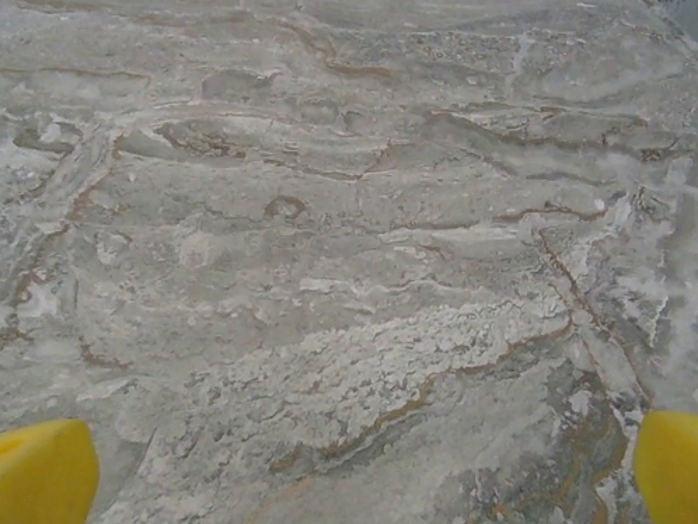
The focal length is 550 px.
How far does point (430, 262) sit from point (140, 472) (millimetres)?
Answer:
112 mm
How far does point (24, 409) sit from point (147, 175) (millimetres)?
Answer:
94 mm
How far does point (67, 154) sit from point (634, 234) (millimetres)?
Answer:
224 mm
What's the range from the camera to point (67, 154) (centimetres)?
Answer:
21.7 cm
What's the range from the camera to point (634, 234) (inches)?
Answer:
8.2 in
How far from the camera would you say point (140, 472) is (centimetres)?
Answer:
15.1 cm
